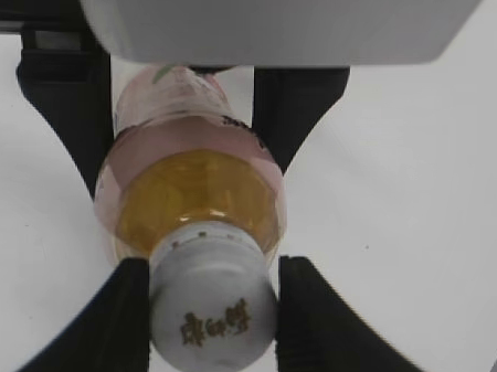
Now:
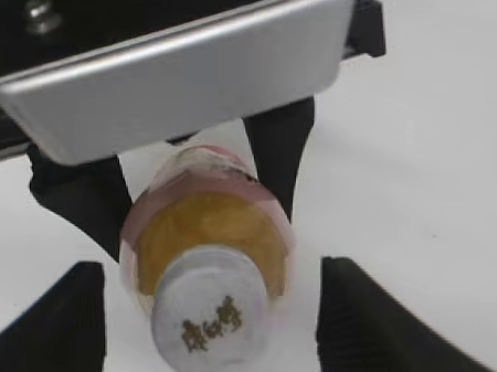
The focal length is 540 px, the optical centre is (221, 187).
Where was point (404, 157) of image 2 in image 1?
[371, 169]
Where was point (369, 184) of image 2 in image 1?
[331, 185]
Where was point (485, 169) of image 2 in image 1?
[439, 203]
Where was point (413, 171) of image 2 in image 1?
[375, 185]
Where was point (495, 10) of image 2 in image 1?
[496, 55]
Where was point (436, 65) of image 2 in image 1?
[428, 90]
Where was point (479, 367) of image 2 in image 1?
on the gripper
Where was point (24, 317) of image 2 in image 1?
on the gripper
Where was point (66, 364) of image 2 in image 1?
on the gripper
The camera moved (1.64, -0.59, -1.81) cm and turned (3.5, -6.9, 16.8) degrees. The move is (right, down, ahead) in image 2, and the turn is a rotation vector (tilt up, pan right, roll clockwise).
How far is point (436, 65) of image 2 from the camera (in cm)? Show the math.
Match in image 1: (428, 90)
Lens distortion: small
Without the rotation = (428, 90) rotated by (-3.5, 6.9, -16.8) degrees = (468, 52)
Disparity in x = 468 - 436 = 32 px
Pixels from centre = 468 - 221 = 247 px
Depth = (focal length * move right - pixels from centre * move ahead) / disparity = (540 * 1.64 - 247 * (-1.81)) / 32 = (885.6 - (-447.07)) / 32 = 1332.67 / 32 = 41.6 cm
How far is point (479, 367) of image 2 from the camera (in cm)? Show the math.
Match in image 1: it moves with the camera, so can't triangulate
Depth ≈ 7.9 cm
